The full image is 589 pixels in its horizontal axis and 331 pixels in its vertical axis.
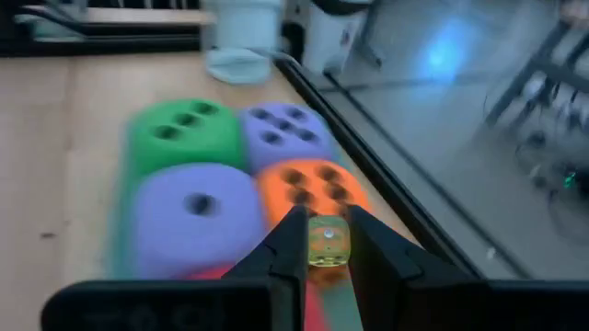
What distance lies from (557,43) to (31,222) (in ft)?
8.695

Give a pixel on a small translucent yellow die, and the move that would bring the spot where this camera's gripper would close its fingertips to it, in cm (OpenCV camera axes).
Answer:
[328, 244], offset (0.0, 0.6, -1.5)

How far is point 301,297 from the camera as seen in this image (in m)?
0.072

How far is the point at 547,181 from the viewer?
1852mm

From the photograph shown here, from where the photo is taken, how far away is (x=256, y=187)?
0.213m

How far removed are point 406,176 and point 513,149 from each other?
3.302 feet

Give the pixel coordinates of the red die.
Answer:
[213, 273]

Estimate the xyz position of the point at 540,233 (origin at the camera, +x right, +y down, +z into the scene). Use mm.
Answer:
(1257, 341, 1515)

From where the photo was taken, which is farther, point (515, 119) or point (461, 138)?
point (515, 119)

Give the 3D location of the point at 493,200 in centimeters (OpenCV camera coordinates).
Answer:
(109.7, 18.5, 163.8)

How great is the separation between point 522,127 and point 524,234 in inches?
47.49

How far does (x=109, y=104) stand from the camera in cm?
36.9

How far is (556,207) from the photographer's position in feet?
5.554

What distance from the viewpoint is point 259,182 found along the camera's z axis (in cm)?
21.7

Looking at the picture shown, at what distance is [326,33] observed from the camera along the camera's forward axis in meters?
2.105

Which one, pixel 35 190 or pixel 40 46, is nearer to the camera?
pixel 35 190

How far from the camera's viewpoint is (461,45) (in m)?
3.401

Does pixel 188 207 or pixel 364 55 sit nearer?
pixel 188 207

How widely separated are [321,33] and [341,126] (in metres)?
1.929
